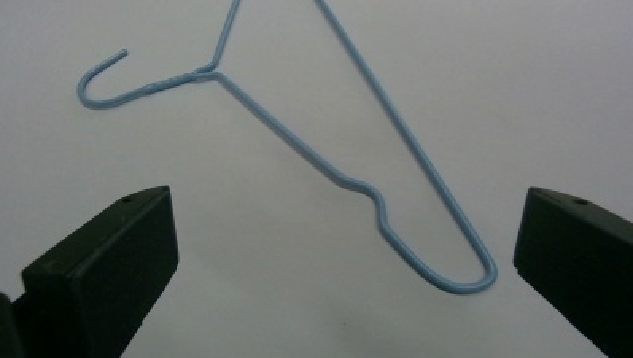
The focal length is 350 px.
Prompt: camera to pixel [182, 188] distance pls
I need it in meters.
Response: About 0.202 meters

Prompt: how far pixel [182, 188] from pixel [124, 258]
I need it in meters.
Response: About 0.141 meters

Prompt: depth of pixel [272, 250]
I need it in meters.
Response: About 0.179 meters

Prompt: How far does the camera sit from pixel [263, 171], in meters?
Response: About 0.206 meters

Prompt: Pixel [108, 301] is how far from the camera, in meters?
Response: About 0.062 meters

